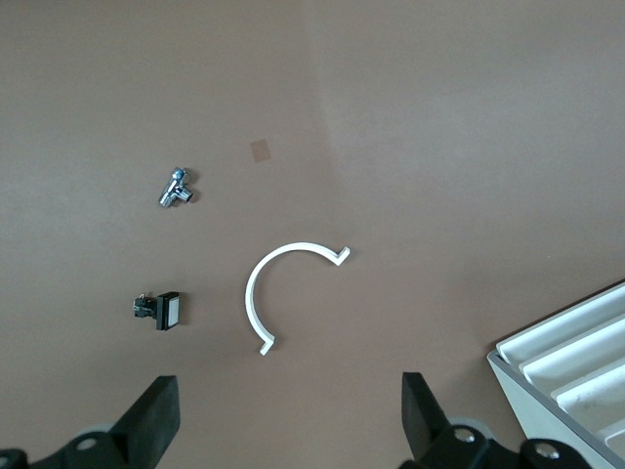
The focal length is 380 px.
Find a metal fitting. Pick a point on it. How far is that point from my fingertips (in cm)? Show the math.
Where the fingertips would meet: pixel (291, 381), depth ≈ 16.4 cm
Metal fitting: pixel (174, 191), depth ≈ 53.5 cm
Ahead = object depth − fingertip depth = 53.5 − 16.4 = 37.1 cm
Right of the fingertips ≈ -19.0 cm
Down from the fingertips ≈ -13.0 cm
Total distance = √(ahead² + right² + down²) = √(37.1² + (-19.0)² + (-13.0)²) = 43.7 cm
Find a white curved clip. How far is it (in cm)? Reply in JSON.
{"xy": [335, 258], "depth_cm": 53.9}
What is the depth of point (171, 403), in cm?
14.6
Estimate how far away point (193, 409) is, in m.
0.575
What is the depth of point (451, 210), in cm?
55.4
